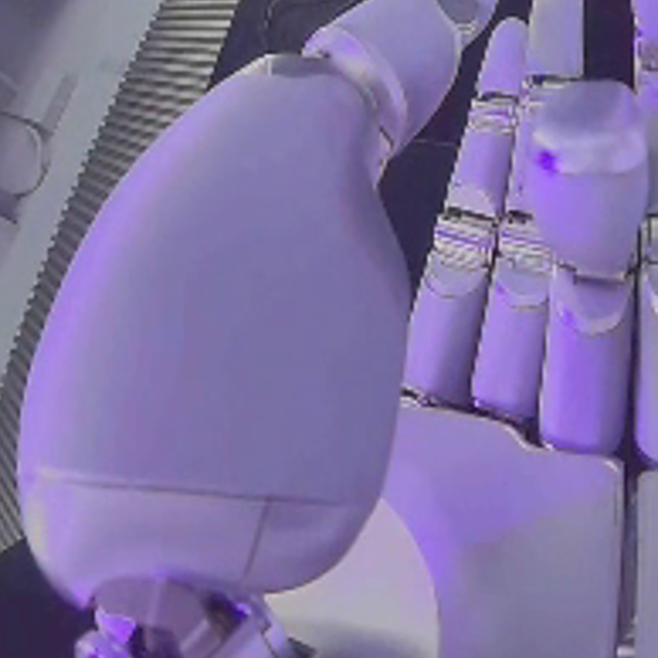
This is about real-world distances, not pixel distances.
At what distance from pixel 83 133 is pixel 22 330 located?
60.5 cm

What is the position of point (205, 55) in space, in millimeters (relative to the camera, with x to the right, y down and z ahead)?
(-373, -607, 1205)

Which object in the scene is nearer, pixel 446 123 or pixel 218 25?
pixel 446 123

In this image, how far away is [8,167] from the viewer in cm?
154.9

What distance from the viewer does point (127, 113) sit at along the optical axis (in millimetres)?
1348

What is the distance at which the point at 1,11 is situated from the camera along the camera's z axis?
1462mm

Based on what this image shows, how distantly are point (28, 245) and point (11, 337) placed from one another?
271mm

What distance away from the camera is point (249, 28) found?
1129 millimetres

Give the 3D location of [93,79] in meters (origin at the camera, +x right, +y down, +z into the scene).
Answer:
(-0.955, -0.717, 1.585)

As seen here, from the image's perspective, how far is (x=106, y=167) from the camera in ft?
4.374

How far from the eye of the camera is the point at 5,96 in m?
1.537

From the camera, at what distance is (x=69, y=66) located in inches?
62.36

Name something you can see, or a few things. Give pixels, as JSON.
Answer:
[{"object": "palm", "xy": [544, 510]}]

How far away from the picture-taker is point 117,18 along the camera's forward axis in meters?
1.597

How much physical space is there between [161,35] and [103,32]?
0.446 m

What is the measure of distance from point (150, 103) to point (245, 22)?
37.3 cm
